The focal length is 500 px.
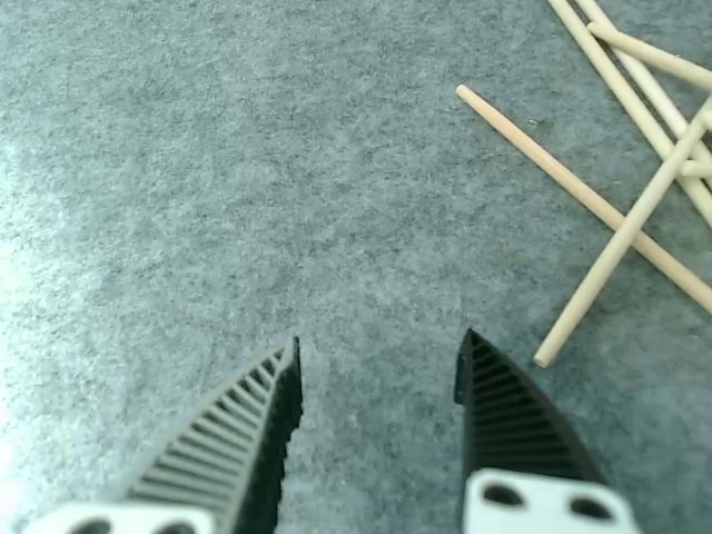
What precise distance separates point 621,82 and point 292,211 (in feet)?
0.407

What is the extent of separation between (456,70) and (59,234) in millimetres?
164

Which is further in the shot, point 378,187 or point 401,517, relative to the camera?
point 378,187

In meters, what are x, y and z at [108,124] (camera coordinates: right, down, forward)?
(-0.102, -0.060, 0.210)

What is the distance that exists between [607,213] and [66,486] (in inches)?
7.33

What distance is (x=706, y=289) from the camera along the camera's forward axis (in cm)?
14.1

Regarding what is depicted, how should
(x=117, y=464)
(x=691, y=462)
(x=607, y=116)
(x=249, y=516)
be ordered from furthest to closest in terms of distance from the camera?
1. (x=607, y=116)
2. (x=117, y=464)
3. (x=691, y=462)
4. (x=249, y=516)

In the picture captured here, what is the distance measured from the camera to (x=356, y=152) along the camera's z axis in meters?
0.186

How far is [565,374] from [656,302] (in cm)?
3.5

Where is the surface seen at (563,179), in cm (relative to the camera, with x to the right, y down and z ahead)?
(6.9, -2.9, 16.6)

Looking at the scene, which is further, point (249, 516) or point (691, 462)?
point (691, 462)

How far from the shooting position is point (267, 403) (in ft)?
0.329

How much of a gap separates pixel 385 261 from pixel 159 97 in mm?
124

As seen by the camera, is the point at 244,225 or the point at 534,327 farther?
the point at 244,225

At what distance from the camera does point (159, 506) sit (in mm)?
75

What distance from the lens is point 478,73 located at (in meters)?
0.192

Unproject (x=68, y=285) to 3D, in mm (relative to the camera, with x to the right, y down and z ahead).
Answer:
(-102, 6, 181)

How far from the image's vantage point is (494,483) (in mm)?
76

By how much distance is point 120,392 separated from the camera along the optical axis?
6.36 inches

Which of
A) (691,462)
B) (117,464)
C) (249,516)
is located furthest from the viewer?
(117,464)

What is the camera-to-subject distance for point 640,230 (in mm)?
157

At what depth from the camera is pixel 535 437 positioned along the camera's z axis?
9.0 cm
